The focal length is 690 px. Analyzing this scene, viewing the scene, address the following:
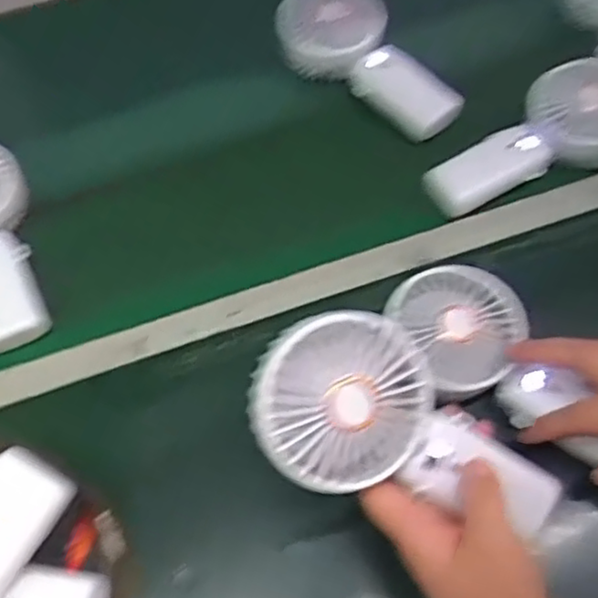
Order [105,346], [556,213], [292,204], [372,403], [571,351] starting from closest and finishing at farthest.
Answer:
[372,403], [571,351], [105,346], [556,213], [292,204]

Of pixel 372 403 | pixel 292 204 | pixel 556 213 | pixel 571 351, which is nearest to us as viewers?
pixel 372 403

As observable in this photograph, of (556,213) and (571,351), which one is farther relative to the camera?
(556,213)

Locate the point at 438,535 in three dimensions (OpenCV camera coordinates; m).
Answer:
(0.072, 0.122, 0.349)

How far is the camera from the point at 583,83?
0.569 m

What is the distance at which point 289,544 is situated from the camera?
444mm

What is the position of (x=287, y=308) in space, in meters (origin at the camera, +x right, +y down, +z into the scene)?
(-0.010, 0.008, 0.525)

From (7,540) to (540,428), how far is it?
0.321 metres

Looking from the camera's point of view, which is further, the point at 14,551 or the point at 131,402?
the point at 131,402

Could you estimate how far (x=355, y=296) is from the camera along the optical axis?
52.3 cm

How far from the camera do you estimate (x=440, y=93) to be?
593mm

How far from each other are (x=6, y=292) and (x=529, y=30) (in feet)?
1.760

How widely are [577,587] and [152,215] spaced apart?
0.473m

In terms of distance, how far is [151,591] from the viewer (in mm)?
418

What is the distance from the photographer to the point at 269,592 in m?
0.431

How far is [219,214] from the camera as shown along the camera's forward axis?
0.651 metres

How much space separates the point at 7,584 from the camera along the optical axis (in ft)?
1.142

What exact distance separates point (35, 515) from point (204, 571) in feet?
0.404

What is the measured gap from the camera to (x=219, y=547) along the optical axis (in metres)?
0.438

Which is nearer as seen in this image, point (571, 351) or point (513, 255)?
point (571, 351)

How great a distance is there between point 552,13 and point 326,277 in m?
0.364

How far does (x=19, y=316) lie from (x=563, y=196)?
43.1cm

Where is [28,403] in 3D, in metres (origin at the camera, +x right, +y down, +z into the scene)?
(-0.192, 0.074, 0.478)
